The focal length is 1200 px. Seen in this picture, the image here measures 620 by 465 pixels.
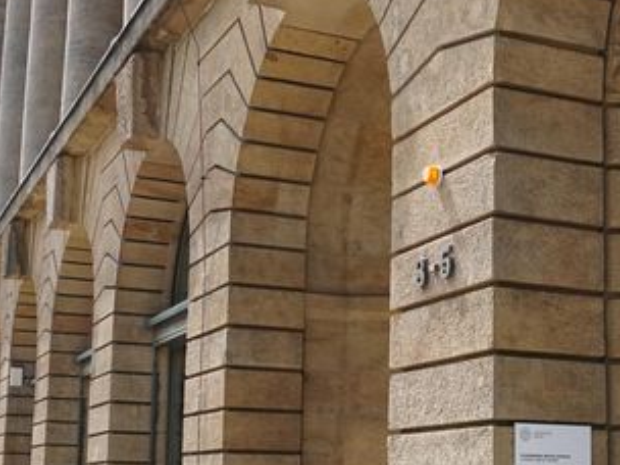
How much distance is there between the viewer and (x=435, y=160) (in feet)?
24.0

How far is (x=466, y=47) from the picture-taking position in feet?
23.1

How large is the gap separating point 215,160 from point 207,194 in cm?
36

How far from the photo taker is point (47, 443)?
750 inches

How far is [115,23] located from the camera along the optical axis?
1958 centimetres

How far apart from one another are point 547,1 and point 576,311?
1.81m

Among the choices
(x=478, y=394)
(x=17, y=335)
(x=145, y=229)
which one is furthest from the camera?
(x=17, y=335)

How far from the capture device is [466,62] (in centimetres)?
704

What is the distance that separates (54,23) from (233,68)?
43.9 feet

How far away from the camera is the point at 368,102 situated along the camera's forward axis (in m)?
11.4

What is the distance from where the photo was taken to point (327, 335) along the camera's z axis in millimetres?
11443

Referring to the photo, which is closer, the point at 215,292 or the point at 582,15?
the point at 582,15

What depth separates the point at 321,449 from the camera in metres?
11.3

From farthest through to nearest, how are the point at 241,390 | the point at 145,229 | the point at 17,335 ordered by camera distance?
the point at 17,335 → the point at 145,229 → the point at 241,390

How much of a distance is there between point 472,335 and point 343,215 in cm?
504

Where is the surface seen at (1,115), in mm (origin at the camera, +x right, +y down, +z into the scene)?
(-7154, -2705, 28157)

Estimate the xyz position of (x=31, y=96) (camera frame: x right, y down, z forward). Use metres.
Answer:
(-5.50, -2.67, 24.01)

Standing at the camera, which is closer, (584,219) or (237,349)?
(584,219)

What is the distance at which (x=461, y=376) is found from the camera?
6.73 metres

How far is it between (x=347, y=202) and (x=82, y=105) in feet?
20.4

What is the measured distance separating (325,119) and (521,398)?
517 cm

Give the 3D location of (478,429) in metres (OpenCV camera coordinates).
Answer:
(0.92, 1.08, 6.49)
